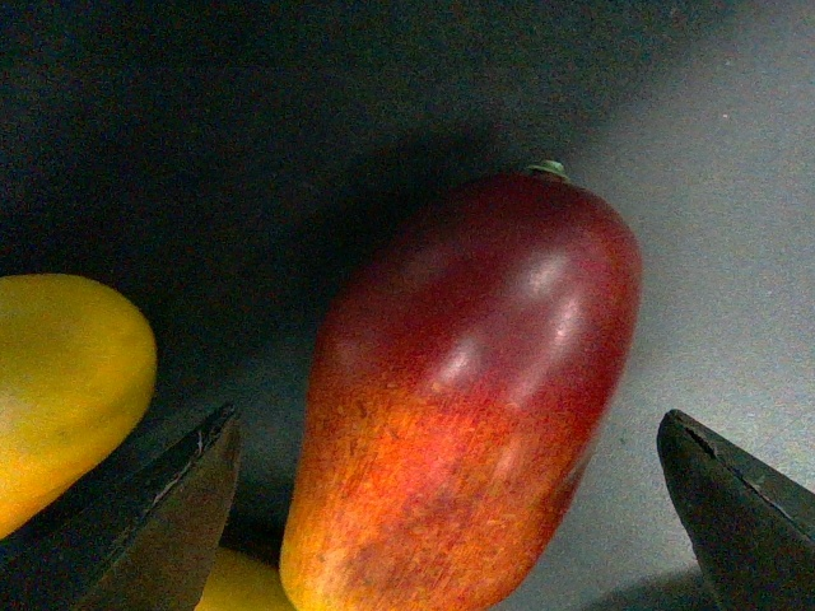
**What's the depth to the mango at (x=471, y=383)?**
~8.8 centimeters

**What move in the plane normal to the approach direction makes the tool tip face the mango at (x=471, y=383) head-on?**
0.3 centimeters right, then 1.5 centimeters up

